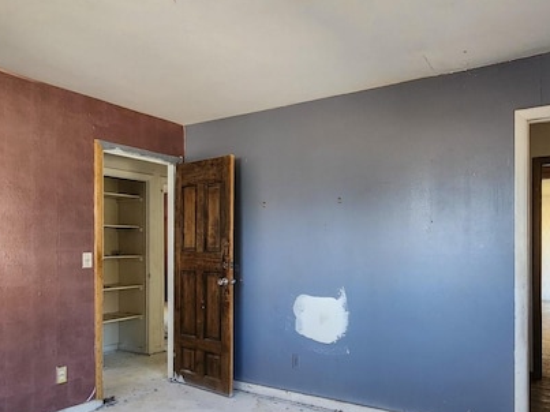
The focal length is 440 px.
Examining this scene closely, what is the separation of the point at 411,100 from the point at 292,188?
1.16 metres

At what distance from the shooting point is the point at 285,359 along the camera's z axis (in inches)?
142

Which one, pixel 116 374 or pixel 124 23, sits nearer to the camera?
pixel 124 23

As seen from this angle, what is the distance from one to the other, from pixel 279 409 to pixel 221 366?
66cm

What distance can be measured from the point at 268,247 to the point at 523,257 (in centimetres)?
201

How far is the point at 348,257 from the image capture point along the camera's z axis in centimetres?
333

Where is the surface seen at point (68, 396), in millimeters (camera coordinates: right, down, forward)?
(-1544, 1442, 3309)

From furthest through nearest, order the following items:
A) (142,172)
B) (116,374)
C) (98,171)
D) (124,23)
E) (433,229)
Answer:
(142,172)
(116,374)
(98,171)
(433,229)
(124,23)

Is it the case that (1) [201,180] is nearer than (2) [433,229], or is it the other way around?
(2) [433,229]

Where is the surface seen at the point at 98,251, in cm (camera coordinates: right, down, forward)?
(-139, 38, 362)

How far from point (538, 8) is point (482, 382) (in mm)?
2178

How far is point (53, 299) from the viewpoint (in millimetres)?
3307

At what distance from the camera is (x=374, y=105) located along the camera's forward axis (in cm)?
330

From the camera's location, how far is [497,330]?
264cm

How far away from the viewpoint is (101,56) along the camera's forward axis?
2903 millimetres

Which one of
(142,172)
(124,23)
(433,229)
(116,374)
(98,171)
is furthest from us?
(142,172)

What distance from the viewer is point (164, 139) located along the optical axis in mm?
4275

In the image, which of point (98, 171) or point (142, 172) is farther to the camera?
point (142, 172)

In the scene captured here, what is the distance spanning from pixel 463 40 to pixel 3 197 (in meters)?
3.08

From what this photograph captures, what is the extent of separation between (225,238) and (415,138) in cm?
174

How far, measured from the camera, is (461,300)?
279 centimetres

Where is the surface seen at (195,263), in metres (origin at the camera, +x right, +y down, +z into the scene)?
(-0.71, 0.54, 4.04)

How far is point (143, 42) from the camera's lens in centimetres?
271
